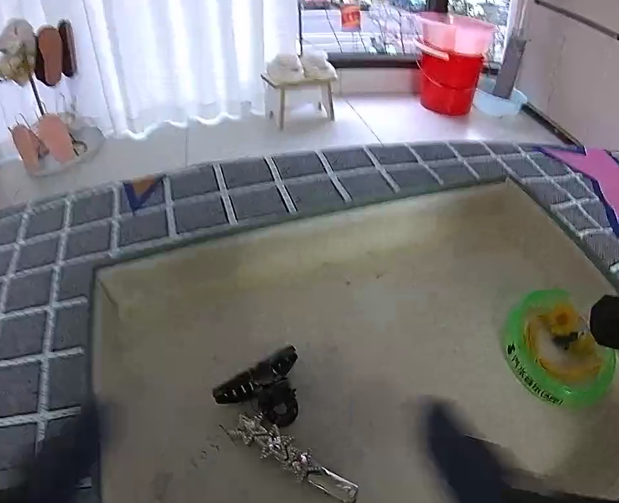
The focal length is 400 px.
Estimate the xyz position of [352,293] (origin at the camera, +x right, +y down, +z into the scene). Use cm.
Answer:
(2.5, 2.3, 22.9)

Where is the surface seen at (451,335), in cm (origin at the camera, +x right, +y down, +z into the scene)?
(7.8, 4.4, 20.8)

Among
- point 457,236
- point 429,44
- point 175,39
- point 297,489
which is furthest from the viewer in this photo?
point 429,44

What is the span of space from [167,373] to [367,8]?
198.4cm

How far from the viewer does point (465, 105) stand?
5.736 ft

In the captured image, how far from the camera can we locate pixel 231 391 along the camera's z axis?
0.552ft

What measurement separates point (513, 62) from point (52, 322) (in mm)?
2180

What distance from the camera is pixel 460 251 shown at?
258 millimetres

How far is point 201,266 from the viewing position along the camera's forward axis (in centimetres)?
22.1

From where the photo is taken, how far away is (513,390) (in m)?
0.182

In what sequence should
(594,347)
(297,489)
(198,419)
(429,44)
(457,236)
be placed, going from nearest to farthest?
1. (297,489)
2. (198,419)
3. (594,347)
4. (457,236)
5. (429,44)

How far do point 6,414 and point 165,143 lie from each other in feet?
5.092

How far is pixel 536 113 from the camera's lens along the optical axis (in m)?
1.804

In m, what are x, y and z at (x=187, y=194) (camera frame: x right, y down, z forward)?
(-0.093, -0.045, 0.301)

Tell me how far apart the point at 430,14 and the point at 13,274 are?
1994mm

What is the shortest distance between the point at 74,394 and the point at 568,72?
2109 mm

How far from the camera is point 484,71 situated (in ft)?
6.156

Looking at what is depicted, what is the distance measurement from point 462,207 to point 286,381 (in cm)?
17.5

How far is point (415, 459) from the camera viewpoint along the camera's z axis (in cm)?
15.7

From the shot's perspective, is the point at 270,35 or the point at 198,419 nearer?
the point at 198,419

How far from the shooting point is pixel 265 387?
0.168 m

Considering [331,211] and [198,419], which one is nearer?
[198,419]
